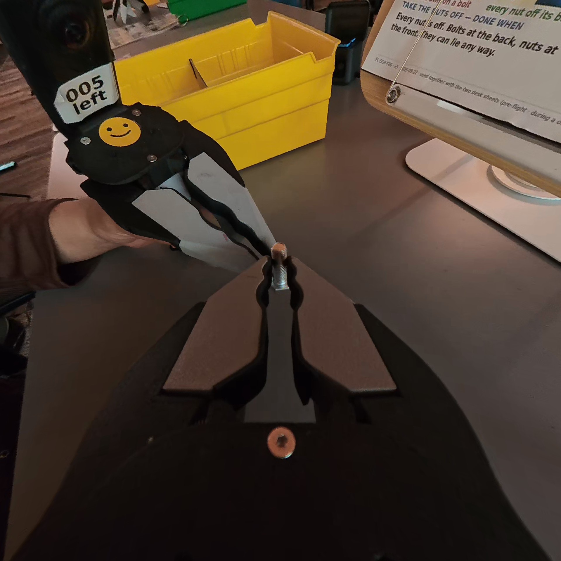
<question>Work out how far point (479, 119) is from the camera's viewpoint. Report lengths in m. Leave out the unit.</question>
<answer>0.169</answer>
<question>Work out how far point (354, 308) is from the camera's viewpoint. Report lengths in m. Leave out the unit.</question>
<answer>0.094</answer>
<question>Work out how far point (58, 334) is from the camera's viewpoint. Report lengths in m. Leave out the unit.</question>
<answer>0.234</answer>
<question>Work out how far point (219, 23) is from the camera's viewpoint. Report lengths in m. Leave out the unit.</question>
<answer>0.788</answer>
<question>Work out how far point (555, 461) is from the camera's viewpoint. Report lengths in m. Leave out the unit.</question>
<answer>0.137</answer>
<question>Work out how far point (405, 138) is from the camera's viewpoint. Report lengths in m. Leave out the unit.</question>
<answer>0.317</answer>
